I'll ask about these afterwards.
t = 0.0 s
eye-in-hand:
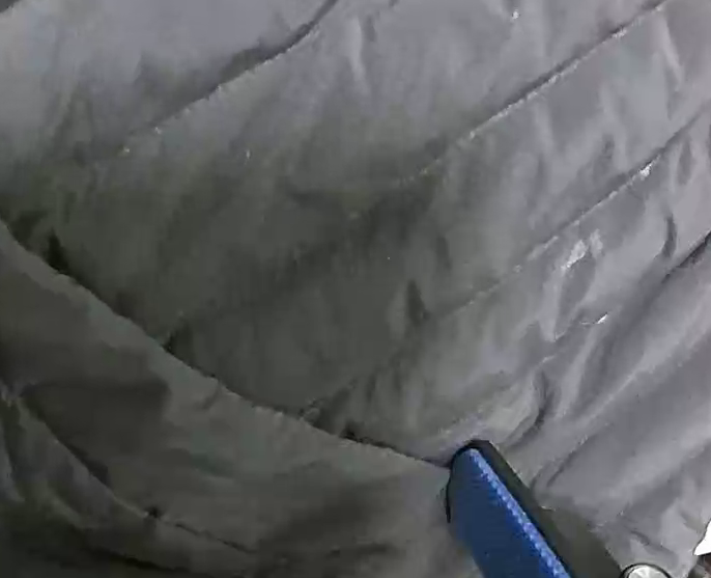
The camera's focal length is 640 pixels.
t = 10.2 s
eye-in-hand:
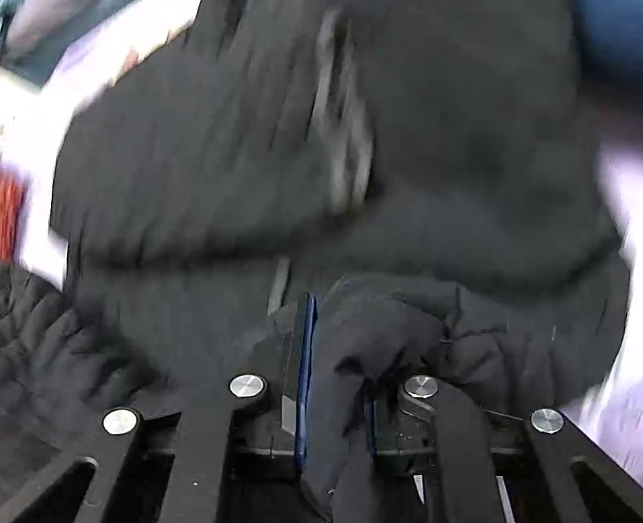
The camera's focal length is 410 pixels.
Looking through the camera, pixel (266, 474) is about 73 millimeters away.
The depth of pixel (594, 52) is 162 millimeters.
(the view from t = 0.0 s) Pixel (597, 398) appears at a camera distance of 128 millimeters.
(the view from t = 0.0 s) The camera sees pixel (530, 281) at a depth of 113 millimeters.
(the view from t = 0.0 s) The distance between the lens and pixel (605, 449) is 135 millimeters.
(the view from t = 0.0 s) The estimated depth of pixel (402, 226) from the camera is 102 millimeters.
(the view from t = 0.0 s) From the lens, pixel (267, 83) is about 89 millimeters away.
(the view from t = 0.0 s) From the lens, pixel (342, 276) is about 101 millimeters away.
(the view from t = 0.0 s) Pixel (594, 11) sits 105 millimeters from the camera.
